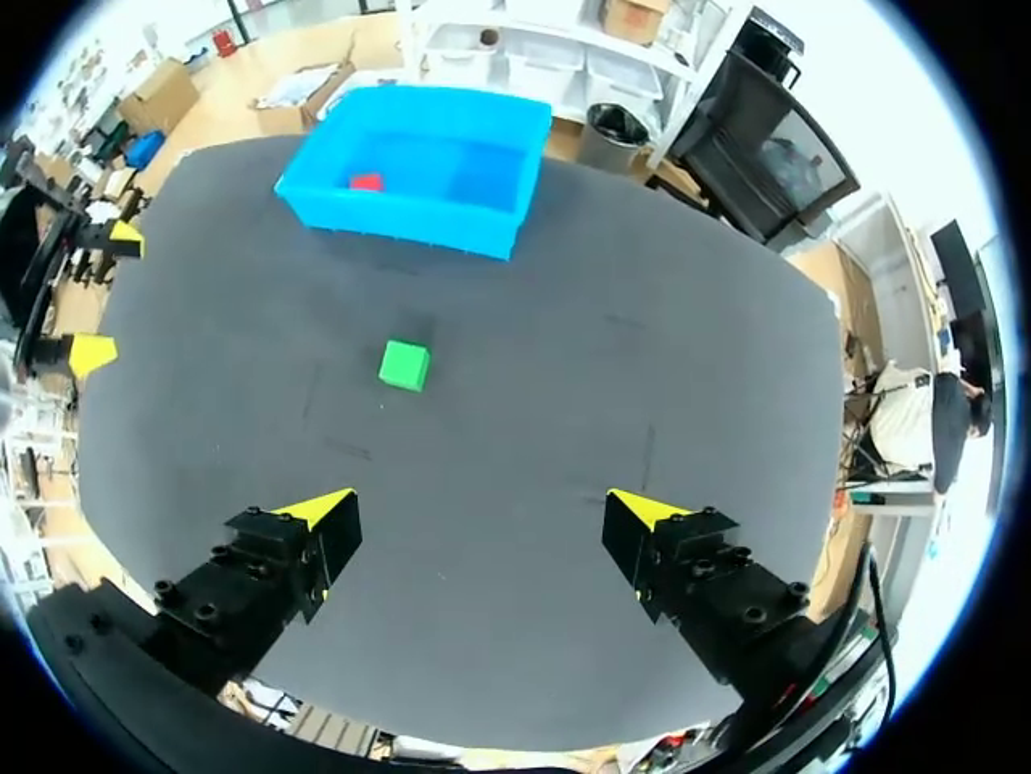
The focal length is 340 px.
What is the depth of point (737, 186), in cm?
69.3
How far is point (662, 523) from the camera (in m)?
0.08
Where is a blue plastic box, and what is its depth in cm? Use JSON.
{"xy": [453, 153], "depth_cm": 31.2}
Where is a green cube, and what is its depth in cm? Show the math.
Pixel: (406, 362)
Edges: (399, 387), (410, 344)
Size in the image = √((410 − 399)² + (387 − 344)²) = 44 px
Physical size ≈ 3.3 cm
Depth = focal length × physical size / size in the image = 340 × 3.3 / 44 = 25.5 cm
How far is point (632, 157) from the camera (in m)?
1.01
